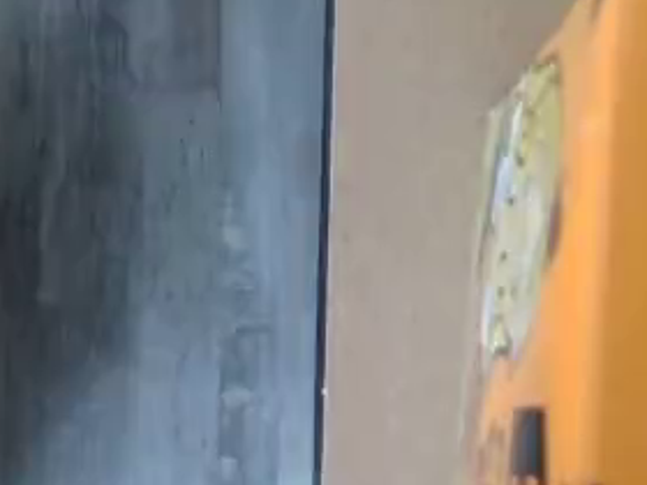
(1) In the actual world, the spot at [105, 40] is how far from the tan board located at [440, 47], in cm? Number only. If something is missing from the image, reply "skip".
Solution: 76.5
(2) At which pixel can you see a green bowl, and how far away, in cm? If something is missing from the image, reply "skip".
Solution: skip
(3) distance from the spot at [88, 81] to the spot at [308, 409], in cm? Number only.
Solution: 27.6
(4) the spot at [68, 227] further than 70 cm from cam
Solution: yes
